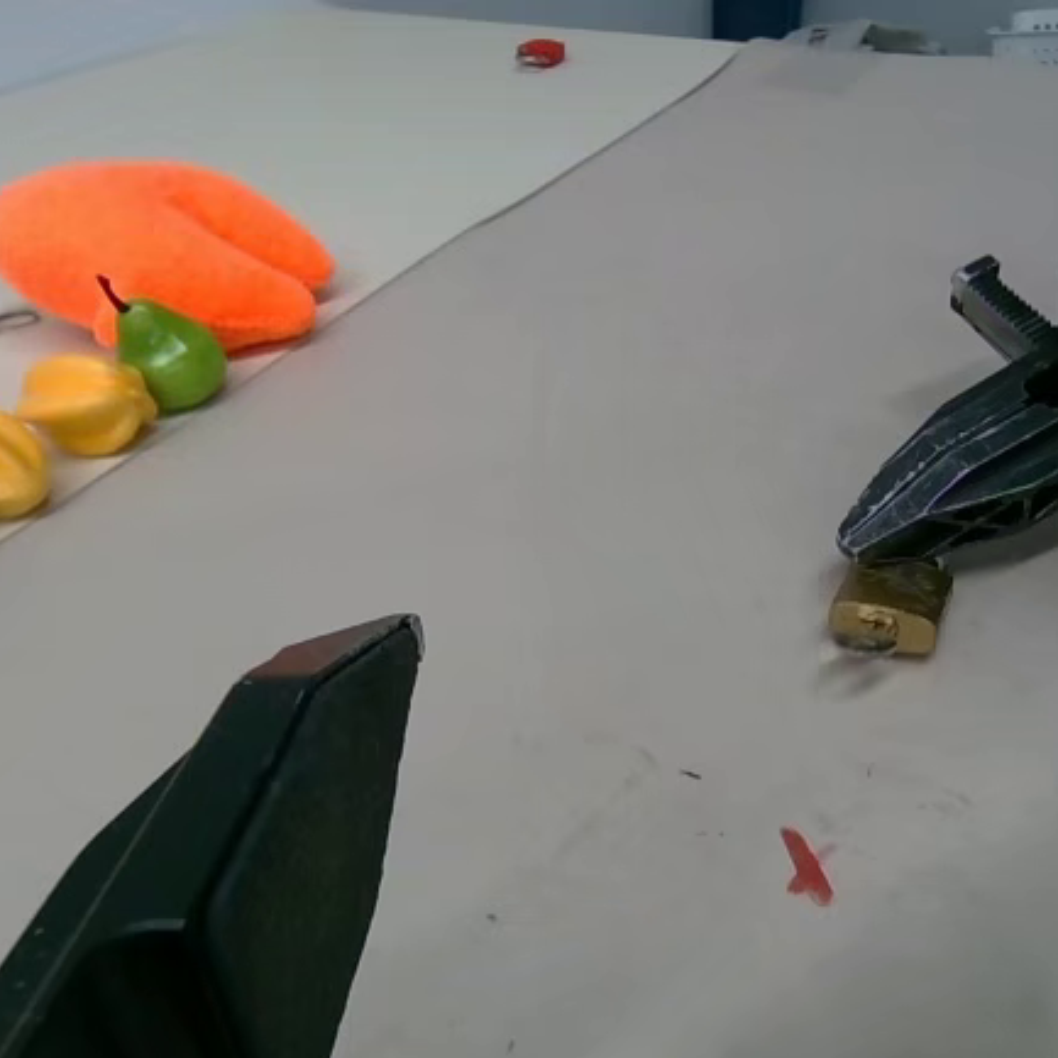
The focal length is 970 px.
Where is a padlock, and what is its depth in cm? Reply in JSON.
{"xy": [890, 604], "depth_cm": 20.7}
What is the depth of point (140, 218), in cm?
31.0
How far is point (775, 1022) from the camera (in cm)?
15.0
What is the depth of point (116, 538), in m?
0.256
